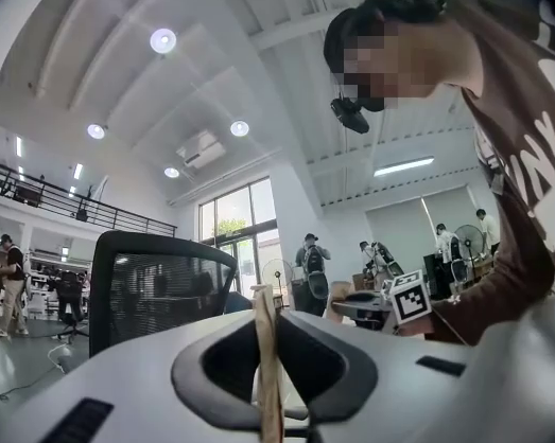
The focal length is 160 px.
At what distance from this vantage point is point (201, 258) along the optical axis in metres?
0.396

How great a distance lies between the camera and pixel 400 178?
11.197 feet

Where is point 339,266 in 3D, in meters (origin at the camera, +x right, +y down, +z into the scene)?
(1.555, 1.116, 3.804)

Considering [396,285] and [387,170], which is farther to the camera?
[387,170]

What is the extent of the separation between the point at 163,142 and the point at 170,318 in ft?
21.298

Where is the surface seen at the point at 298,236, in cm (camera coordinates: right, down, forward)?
(58.8, 42.1, 437.6)

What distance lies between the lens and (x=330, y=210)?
14.039 ft

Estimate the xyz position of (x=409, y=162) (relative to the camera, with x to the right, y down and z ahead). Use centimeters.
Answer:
(216.3, -99.4, 218.2)

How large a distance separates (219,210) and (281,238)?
9.894 feet

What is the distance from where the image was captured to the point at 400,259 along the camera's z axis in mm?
3455

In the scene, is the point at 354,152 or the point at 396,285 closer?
the point at 396,285

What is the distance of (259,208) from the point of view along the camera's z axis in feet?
17.763

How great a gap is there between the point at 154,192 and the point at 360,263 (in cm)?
764.9

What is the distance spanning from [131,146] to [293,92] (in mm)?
6316

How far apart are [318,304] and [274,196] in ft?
11.090

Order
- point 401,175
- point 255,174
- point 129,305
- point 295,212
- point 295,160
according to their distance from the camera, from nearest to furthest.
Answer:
point 129,305
point 295,160
point 401,175
point 295,212
point 255,174

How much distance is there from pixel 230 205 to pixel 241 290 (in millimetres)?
3162

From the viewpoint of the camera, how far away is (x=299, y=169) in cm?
231.5

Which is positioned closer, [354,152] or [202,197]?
[354,152]

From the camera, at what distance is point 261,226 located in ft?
16.893

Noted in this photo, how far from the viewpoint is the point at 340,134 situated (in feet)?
6.664

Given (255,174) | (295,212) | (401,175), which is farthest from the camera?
(255,174)

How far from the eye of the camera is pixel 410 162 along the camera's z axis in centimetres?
217.5
